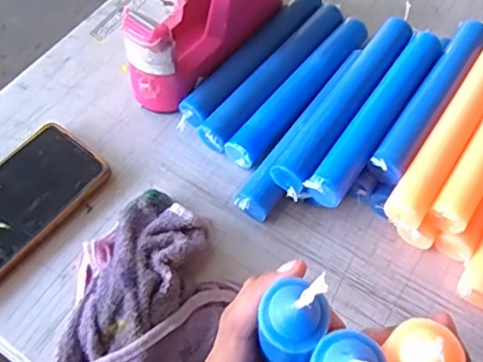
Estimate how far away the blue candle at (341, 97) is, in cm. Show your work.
Edges: (402, 18), (281, 189)
Real size ≈ 17.9 cm
Size in pixels = √((402 - 281)² + (189 - 18)²) = 209 px
Focal length ≈ 560 px
Distance = focal length × real size / size in pixels = 560 × 17.9 / 209 = 48.0 cm
